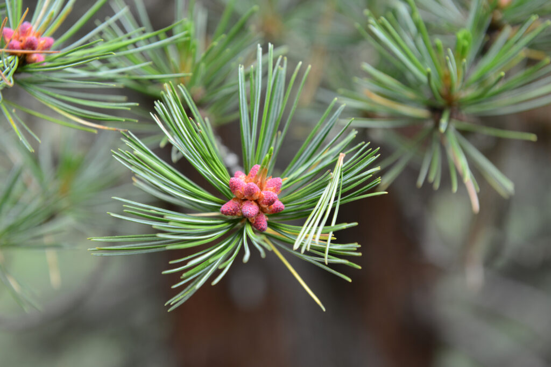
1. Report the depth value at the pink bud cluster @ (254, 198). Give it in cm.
18.4
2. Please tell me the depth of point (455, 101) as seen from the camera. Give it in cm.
24.7
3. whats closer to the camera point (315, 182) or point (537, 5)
point (315, 182)
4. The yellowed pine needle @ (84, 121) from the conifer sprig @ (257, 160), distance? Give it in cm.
7.5
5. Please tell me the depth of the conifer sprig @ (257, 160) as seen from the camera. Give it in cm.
19.7
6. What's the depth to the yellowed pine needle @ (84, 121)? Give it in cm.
20.7
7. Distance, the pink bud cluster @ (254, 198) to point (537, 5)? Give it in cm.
19.2
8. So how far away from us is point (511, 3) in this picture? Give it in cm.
26.4
